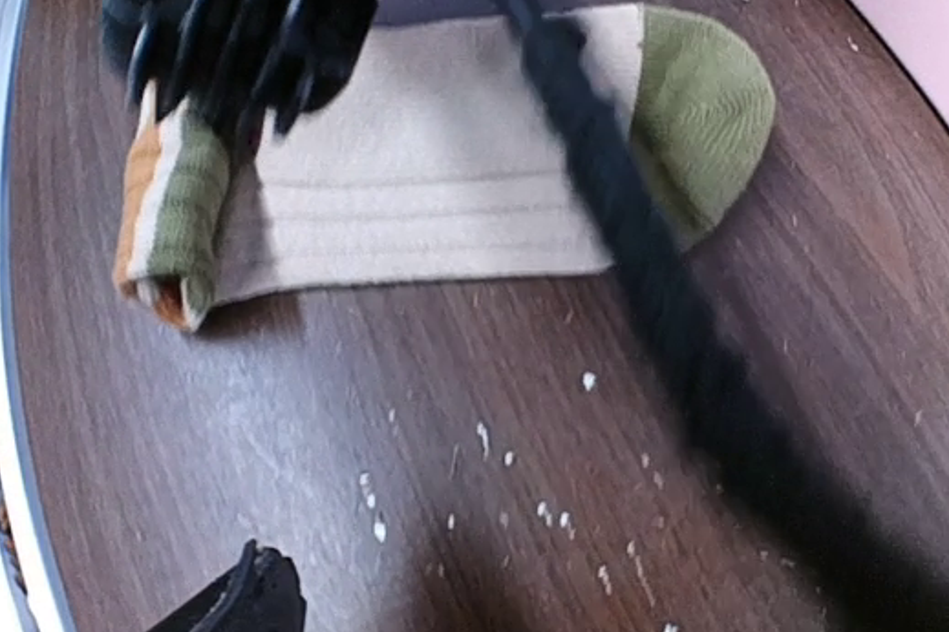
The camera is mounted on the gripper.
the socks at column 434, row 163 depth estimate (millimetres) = 173
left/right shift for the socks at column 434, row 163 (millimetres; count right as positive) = -35
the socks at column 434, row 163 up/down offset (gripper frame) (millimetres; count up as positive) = 42
